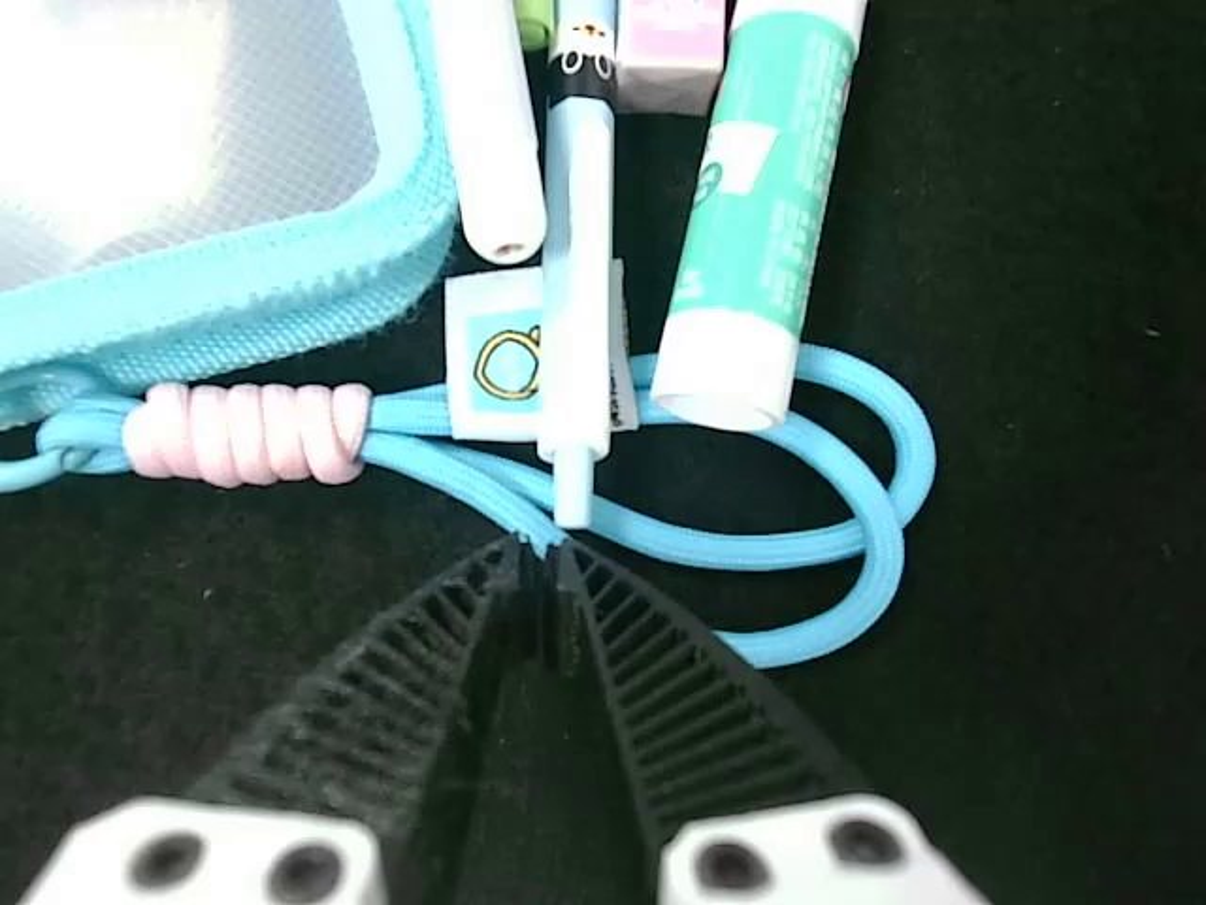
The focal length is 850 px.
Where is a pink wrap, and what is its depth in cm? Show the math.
Pixel: (244, 436)
Endpoints: (125, 435), (364, 435)
Size in the image = 364 - 125 = 239 px
Actual size: about 3.5 cm
Depth = focal length * actual size / size in the image = 850 * 3.5 / 239 = 12.4 cm
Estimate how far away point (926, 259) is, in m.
0.14
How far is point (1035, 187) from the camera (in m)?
0.14
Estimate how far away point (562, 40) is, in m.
0.14
